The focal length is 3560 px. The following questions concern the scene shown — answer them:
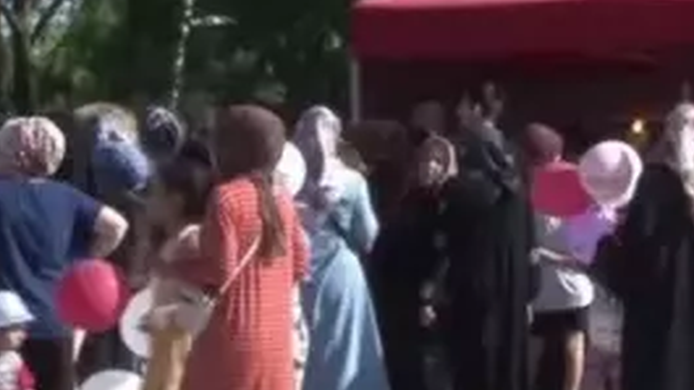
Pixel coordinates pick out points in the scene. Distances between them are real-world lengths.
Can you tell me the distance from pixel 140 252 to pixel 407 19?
6154 mm

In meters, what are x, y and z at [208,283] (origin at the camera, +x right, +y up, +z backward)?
(-0.50, -0.32, -12.94)

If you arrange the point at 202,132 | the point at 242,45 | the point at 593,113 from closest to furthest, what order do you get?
the point at 202,132 < the point at 593,113 < the point at 242,45

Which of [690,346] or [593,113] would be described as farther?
[593,113]

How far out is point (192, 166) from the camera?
13.5m

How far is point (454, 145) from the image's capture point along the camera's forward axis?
17.9 m

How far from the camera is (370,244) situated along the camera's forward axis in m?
16.9

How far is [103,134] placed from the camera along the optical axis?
50.6 feet

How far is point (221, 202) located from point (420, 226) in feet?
16.2

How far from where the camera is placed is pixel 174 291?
42.9 feet

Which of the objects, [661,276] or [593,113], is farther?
[593,113]

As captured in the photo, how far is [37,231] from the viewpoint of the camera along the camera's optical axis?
1423 centimetres

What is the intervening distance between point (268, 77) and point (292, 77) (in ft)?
3.21

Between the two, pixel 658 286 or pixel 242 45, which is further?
pixel 242 45

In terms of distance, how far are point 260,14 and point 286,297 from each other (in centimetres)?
3036

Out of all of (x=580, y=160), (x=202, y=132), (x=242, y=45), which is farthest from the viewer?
(x=242, y=45)

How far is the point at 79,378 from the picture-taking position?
585 inches

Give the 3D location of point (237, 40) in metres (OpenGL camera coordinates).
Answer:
(-1.38, 1.93, -44.64)

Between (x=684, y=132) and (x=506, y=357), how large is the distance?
6.34ft

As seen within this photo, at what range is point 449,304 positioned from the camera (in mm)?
17769

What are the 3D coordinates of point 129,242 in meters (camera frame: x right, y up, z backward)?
(-0.93, -0.20, -15.30)

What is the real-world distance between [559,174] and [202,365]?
5.36 m

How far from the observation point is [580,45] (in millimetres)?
20683
